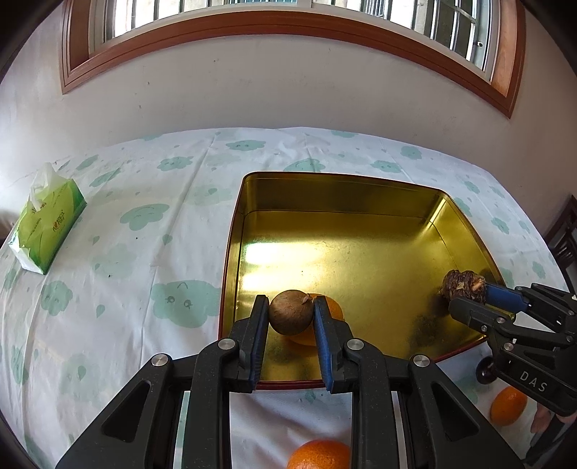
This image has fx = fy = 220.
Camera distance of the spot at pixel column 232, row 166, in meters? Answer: 0.303 meters.
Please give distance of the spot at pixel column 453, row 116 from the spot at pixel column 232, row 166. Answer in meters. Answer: That's roughly 0.680 meters.
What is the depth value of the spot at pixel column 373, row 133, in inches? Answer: The depth is 21.1 inches.
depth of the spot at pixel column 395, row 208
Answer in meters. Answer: It's roughly 0.240 meters from the lens.
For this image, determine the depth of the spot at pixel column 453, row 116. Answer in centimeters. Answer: 46.6 centimeters.
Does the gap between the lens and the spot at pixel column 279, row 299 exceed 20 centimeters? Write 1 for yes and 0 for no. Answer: 0
